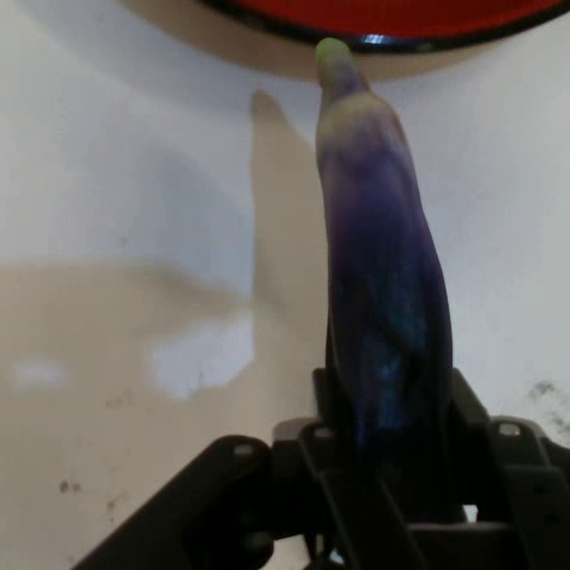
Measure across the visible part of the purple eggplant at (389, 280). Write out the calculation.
Physical span ≈ 2.5 cm
Endpoints: (329, 284), (443, 277)
Span in the image = √((443 - 329)² + (284 - 277)²) = 114 px
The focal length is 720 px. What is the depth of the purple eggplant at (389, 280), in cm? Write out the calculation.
Depth = focal length · physical span / span in the image = 720 · 2.5 / 114 = 15.8 cm
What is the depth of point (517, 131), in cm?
26.1
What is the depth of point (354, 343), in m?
0.153
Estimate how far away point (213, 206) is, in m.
0.248
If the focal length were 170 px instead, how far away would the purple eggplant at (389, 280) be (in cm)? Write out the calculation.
Depth = focal length · physical span / span in the image = 170 · 2.5 / 114 = 3.7 cm
